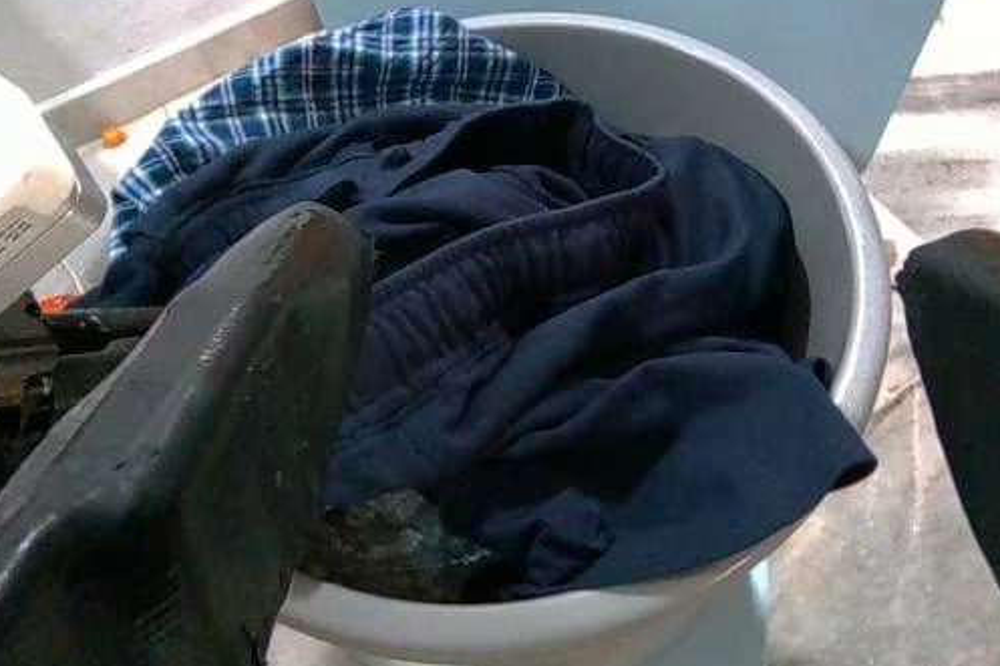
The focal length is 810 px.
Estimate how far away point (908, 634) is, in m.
0.787
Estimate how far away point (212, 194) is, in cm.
36.0
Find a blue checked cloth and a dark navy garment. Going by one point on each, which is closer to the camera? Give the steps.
Blue checked cloth: at (324, 79), depth ≈ 44.4 cm
Dark navy garment: at (588, 330), depth ≈ 32.1 cm
Comparison: 32.1 < 44.4
Closer: dark navy garment
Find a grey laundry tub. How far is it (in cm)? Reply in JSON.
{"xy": [809, 188], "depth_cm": 38.7}
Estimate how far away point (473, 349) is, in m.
0.311
